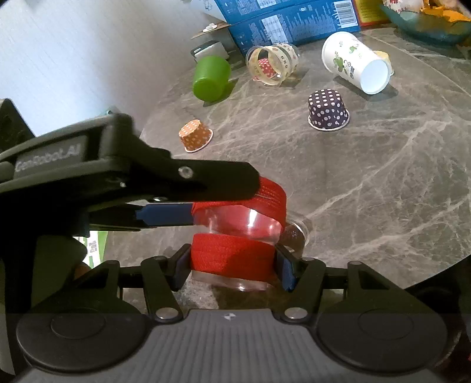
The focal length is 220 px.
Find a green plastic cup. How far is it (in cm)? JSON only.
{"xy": [213, 69], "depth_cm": 35.0}
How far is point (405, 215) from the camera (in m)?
0.13
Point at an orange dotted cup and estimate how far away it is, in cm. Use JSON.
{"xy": [195, 135], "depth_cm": 28.7}
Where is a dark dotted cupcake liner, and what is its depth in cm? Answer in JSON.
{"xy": [329, 115], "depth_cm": 19.8}
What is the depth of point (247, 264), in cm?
11.0
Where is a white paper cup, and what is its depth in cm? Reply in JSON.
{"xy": [347, 57], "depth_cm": 19.6}
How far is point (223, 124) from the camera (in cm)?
31.2
